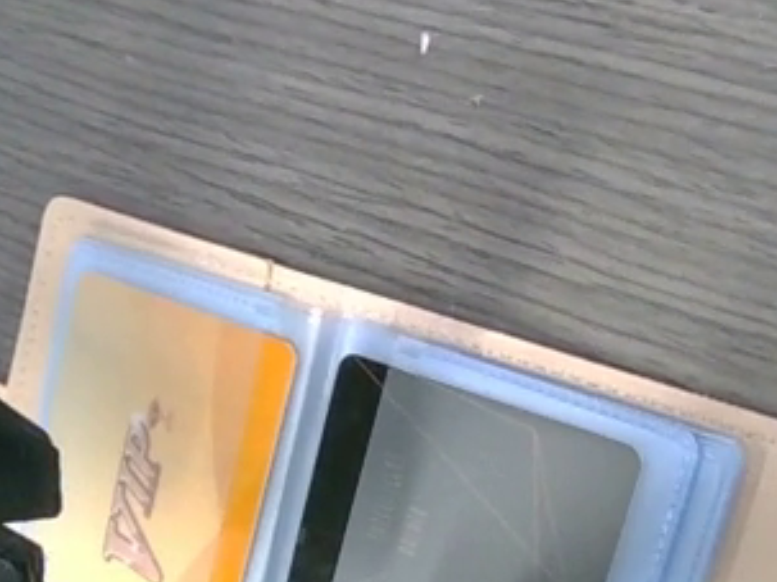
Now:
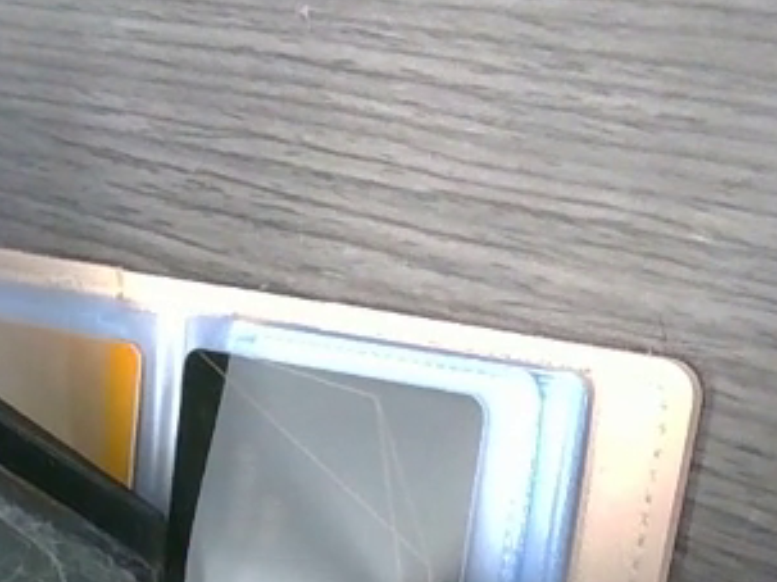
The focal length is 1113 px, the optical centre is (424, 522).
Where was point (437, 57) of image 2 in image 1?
[609, 163]
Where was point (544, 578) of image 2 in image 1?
out of view
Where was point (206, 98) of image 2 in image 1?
[364, 164]
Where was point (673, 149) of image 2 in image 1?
out of view
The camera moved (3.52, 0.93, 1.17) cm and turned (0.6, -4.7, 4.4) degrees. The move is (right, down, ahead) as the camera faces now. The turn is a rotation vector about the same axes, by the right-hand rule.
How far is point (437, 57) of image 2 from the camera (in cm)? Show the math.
Match in image 1: (609, 163)
Lens distortion: small
Corrected for the turn = (609, 163) rotated by (-0.6, 4.7, -4.4) degrees = (675, 153)
Shift in x = 675 - 437 = 238 px
Pixels from centre = 675 - 424 = 251 px
Depth = (focal length * move right - pixels from centre * move ahead) / shift = (1113 * 3.52 - 251 * 1.17) / 238 = (3917.76 - 293.67) / 238 = 3624.09 / 238 = 15.2 cm
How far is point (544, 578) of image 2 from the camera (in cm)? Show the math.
Match in image 1: out of view, so can't triangulate
Estimated depth: about 14.8 cm
